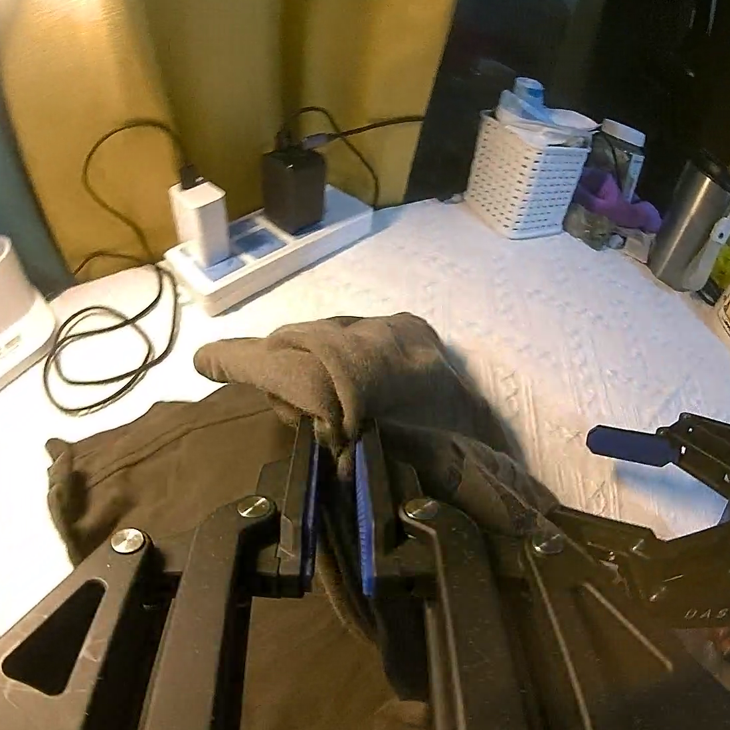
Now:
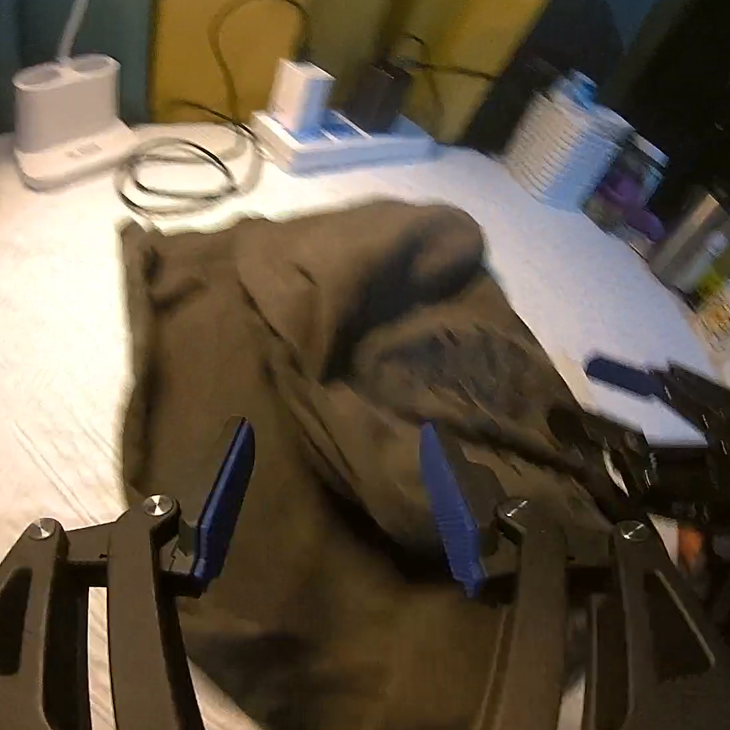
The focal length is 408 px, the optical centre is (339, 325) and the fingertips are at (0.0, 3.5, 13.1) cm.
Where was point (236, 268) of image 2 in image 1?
[159, 470]
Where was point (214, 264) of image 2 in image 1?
[137, 471]
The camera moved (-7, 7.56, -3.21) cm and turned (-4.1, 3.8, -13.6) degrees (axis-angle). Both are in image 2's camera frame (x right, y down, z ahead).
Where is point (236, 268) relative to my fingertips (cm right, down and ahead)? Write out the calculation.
Match in image 1: (159, 470)
Lens distortion: too large to triangulate
Depth ≈ 23.2 cm
Right of the camera ≈ -6.0 cm
Down from the camera ≈ -3.3 cm
Offset = (right, down, depth) - fingertips = (-6.0, -3.3, 23.2) - (0.0, 3.5, 13.1) = (-6.0, -6.8, 10.1) cm
Between the fingers? no
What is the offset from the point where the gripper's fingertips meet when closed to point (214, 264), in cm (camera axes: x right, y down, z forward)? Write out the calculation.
Match in image 1: (137, 471)
Lens distortion: too large to triangulate
Depth ≈ 23.2 cm
Right of the camera ≈ -7.4 cm
Down from the camera ≈ -3.6 cm
Offset = (right, down, depth) - fingertips = (-7.4, -3.6, 23.2) - (0.0, 3.5, 13.1) = (-7.4, -7.1, 10.1) cm
Between the fingers? no
